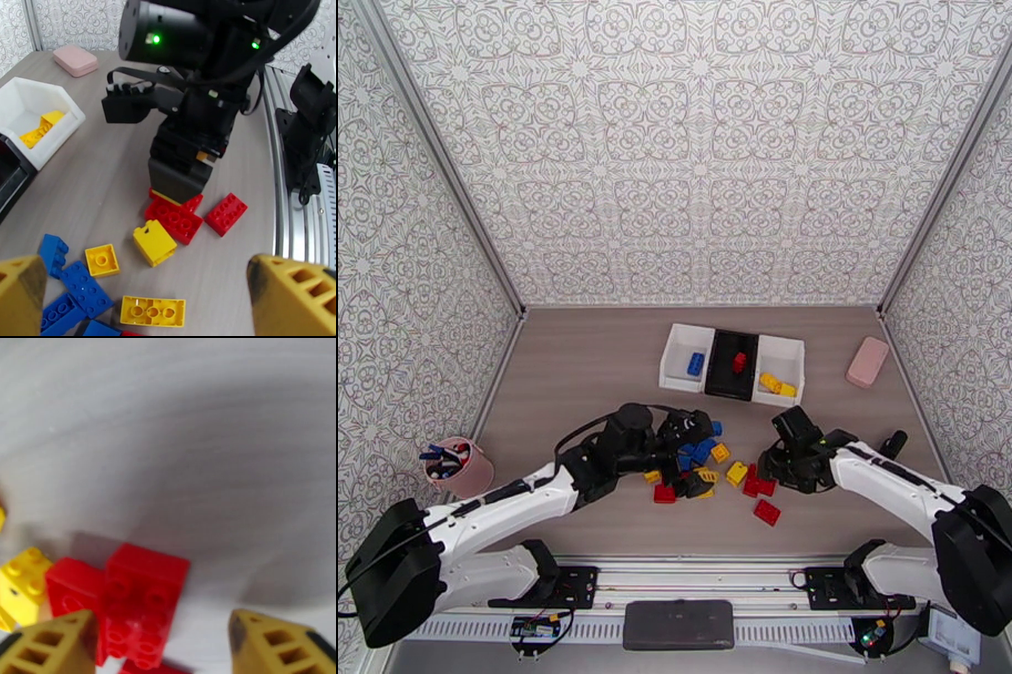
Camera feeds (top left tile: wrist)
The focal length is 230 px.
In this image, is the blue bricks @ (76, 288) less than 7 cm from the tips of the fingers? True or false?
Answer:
False.
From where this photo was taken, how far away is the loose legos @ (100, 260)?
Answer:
23.5 cm.
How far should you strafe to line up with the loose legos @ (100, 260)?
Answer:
4.7 cm left.
